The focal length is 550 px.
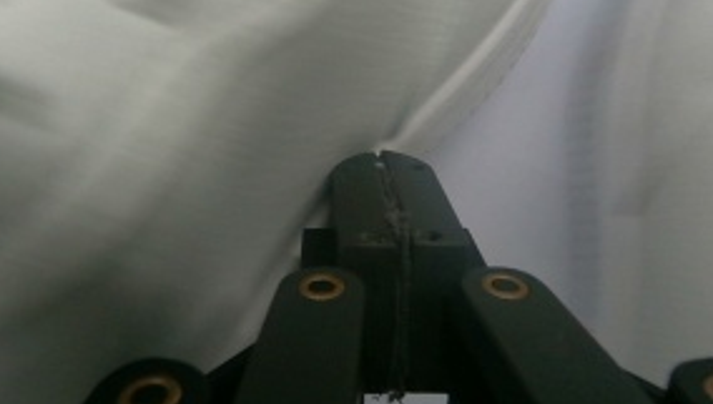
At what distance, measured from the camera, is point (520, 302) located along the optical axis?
70 millimetres

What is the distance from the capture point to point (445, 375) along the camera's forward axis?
0.264 feet

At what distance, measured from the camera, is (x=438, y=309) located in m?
0.080

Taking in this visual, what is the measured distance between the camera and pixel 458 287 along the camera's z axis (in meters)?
0.074

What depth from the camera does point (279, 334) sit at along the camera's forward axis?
0.064 m

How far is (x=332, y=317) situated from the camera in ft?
0.222

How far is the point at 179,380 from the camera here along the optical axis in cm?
5.9

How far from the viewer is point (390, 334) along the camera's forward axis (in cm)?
8.0

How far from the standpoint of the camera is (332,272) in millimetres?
76
